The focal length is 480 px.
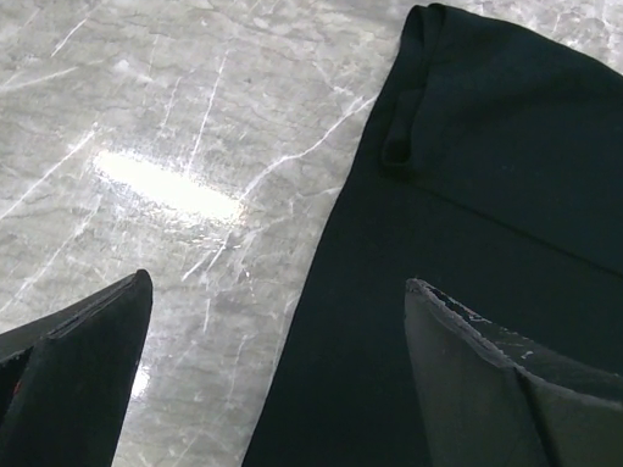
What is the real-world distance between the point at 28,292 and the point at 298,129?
0.616ft

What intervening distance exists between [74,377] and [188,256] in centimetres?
19.3

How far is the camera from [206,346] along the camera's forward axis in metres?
0.288

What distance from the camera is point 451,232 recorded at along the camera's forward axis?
325mm

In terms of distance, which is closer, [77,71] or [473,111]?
[77,71]

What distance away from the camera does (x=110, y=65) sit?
0.283m

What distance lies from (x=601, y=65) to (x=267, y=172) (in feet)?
0.837

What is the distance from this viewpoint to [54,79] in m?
0.275

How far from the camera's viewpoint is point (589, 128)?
1.143 ft

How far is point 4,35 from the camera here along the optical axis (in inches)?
10.64

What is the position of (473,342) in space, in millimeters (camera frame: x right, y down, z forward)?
(32, 21, 95)

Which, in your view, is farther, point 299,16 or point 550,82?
point 550,82

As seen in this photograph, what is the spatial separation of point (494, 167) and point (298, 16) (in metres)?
0.167

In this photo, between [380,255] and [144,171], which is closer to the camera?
[144,171]

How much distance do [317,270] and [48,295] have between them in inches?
6.31

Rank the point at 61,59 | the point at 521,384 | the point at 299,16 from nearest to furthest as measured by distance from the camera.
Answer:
the point at 521,384 < the point at 61,59 < the point at 299,16

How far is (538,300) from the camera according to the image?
0.337 meters

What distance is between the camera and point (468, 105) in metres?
0.327

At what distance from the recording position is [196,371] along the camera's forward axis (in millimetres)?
286

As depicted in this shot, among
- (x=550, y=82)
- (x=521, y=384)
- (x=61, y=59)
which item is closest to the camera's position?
(x=521, y=384)

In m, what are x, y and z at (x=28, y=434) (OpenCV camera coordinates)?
(-0.050, 0.035, 0.081)

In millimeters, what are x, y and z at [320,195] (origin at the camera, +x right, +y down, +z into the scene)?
(5, -24, 308)

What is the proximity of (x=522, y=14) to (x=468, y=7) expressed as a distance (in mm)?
43
